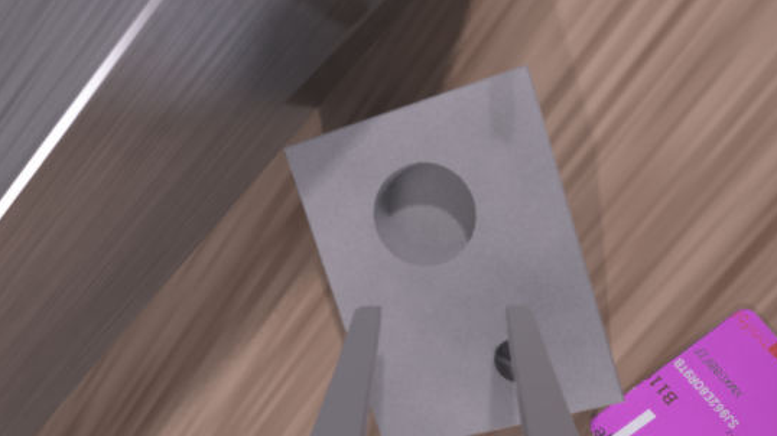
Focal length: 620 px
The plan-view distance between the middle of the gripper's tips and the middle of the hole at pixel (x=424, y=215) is 19mm.
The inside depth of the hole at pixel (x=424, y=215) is 15mm.
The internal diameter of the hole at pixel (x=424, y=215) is 24mm.
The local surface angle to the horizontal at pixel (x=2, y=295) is 90 deg.
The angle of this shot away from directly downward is 16 deg.
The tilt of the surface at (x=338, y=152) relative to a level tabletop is 0 deg.
